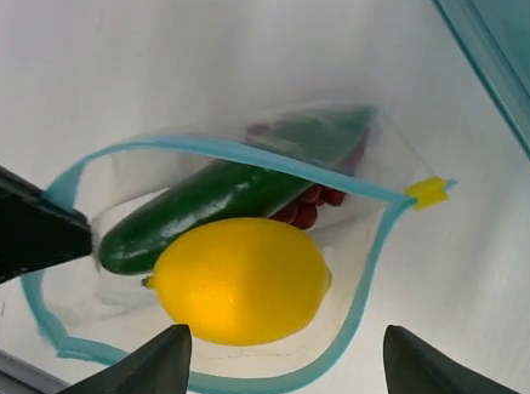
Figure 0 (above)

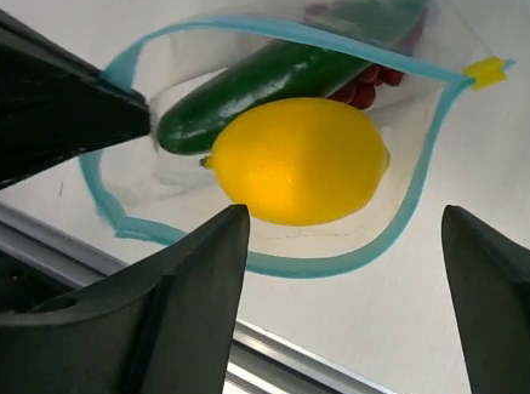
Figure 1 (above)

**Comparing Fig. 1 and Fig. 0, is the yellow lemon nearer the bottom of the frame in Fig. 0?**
yes

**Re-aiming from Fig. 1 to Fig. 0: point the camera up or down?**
up

